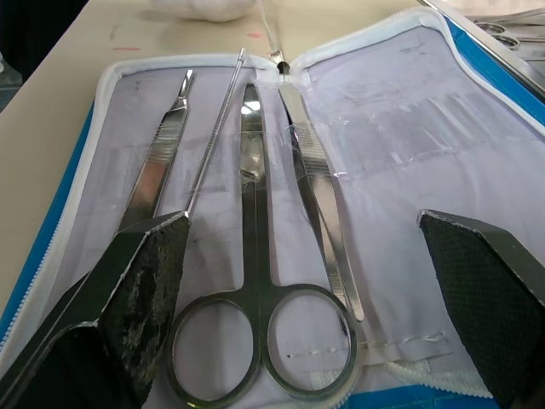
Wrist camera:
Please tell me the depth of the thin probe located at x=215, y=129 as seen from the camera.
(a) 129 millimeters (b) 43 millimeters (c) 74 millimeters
(a)
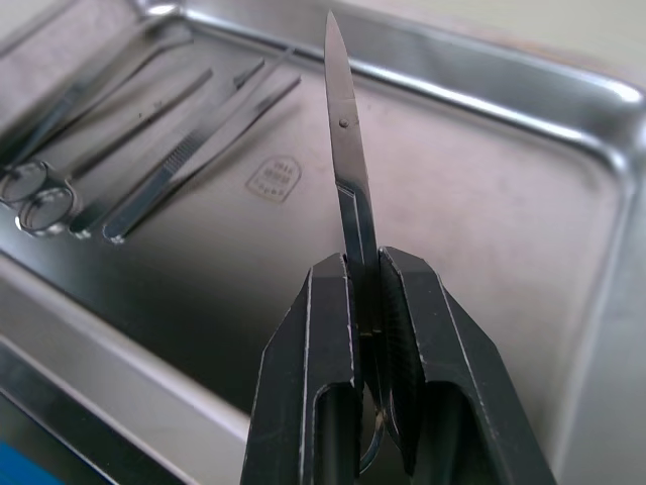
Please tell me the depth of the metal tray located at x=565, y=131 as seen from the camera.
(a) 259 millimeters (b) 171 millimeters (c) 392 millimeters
(b)
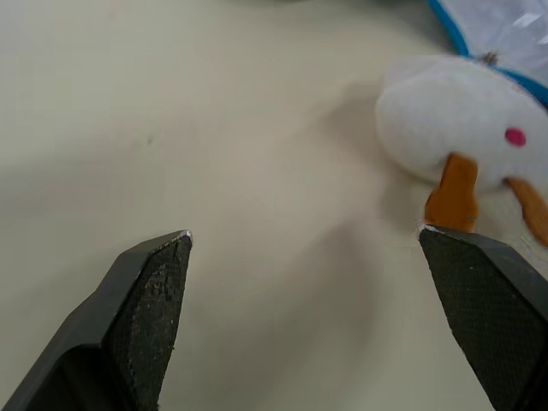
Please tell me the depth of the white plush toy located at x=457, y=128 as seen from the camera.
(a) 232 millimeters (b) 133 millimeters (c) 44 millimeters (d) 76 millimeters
(b)
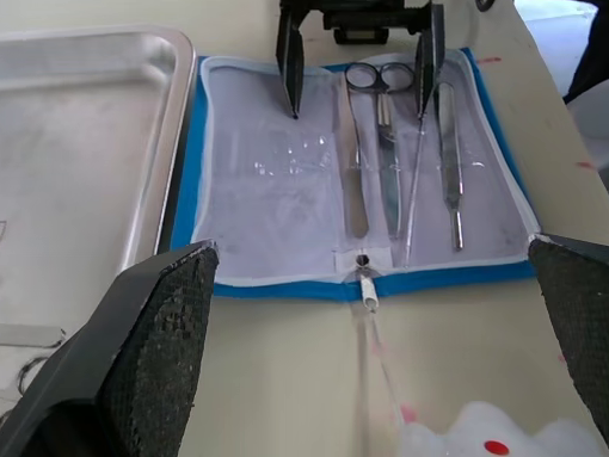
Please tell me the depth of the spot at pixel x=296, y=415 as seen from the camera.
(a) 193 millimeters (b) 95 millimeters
(a)
